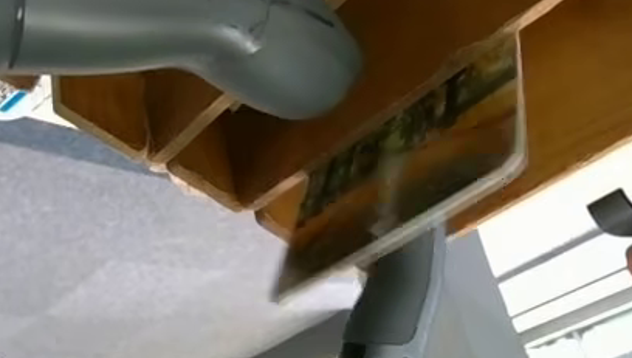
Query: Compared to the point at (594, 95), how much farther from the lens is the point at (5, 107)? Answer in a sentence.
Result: The point at (5, 107) is farther by 10.8 cm.
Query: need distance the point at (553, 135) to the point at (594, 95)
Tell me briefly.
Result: approx 1.1 cm
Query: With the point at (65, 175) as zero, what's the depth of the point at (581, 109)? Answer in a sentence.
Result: Depth difference is -169.6 cm.
